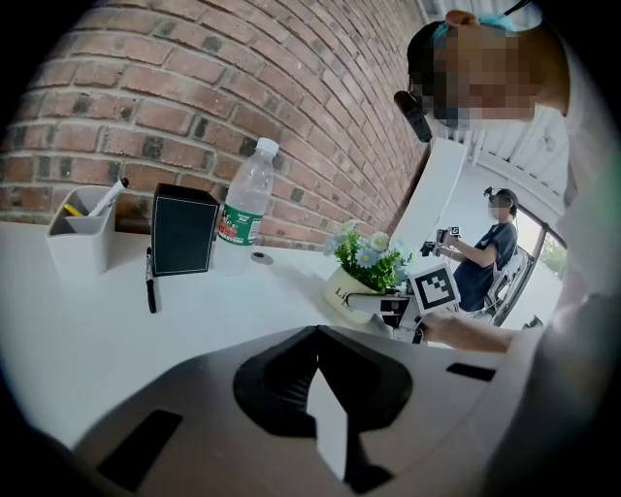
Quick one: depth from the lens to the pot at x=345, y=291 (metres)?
0.263 metres or so.
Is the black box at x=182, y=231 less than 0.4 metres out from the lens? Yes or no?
yes
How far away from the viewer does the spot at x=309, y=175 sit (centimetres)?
41.6 centimetres.
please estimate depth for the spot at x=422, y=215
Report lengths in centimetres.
It's 91.7 centimetres away.
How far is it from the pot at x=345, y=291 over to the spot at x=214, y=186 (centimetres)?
Somewhere around 35.1 centimetres.
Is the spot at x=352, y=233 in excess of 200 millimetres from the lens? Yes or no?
yes
